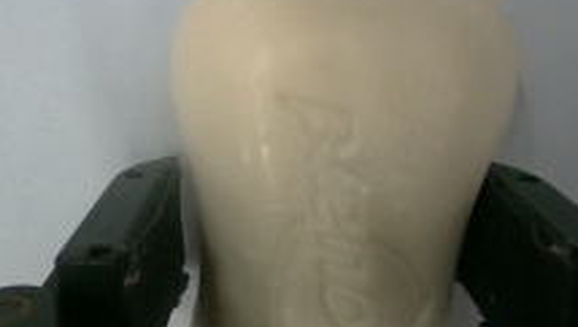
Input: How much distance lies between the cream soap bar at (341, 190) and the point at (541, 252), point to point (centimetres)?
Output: About 2.6 centimetres.
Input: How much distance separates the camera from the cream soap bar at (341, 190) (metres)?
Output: Close to 0.069 metres.
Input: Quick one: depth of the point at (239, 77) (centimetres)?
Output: Somewhere near 6.9 centimetres.
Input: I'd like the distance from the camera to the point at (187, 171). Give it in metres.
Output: Maybe 0.102 metres.
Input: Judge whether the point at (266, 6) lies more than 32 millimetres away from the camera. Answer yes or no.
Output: yes
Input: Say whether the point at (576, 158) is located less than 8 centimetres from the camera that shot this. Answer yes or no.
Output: no
